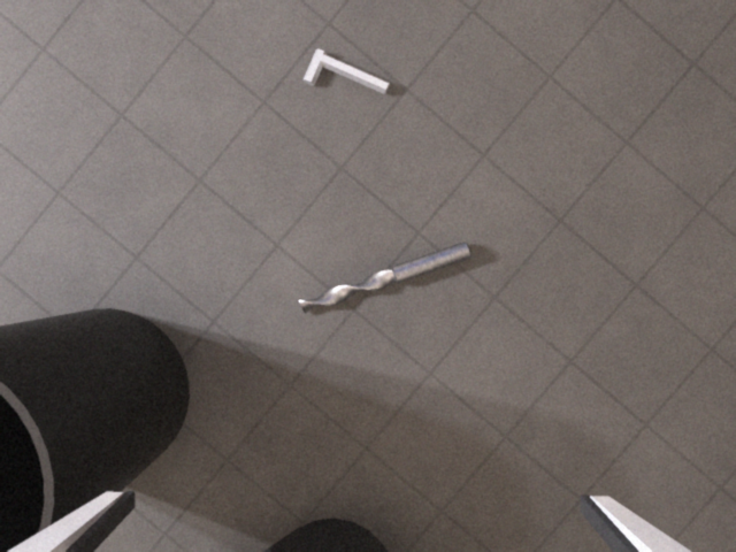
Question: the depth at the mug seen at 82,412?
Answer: 6.6 inches.

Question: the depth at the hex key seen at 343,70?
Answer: 9.8 inches.

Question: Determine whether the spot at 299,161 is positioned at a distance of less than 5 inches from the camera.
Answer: Nope.

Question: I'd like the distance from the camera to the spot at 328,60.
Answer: 9.8 inches.

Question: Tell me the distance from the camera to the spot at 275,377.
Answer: 10.2 inches.

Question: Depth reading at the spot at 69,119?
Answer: 10.0 inches.

